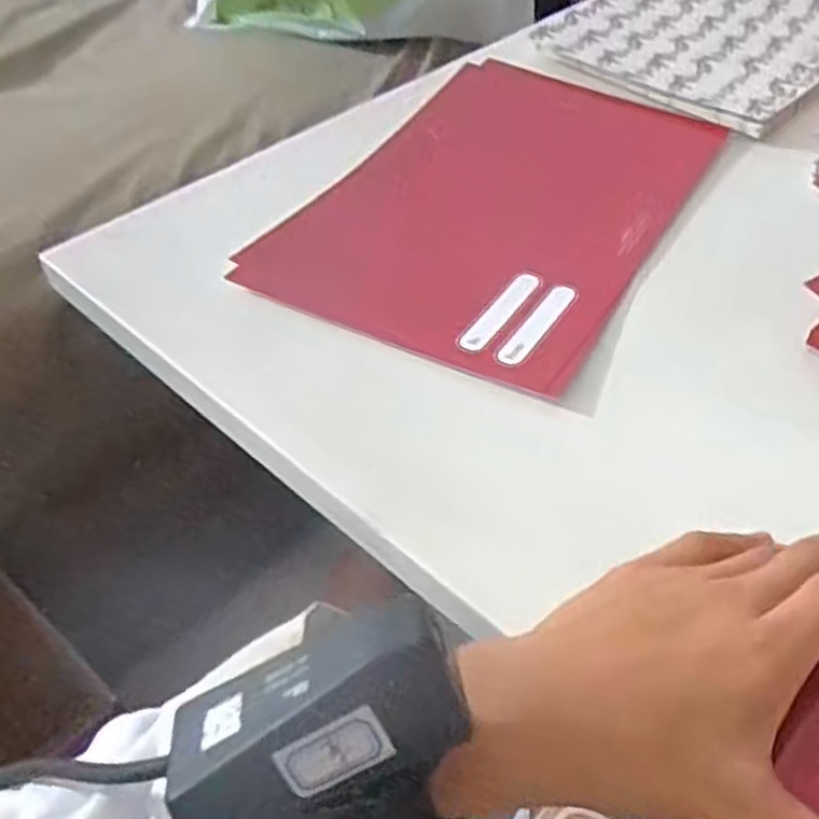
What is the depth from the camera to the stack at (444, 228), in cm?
45.0
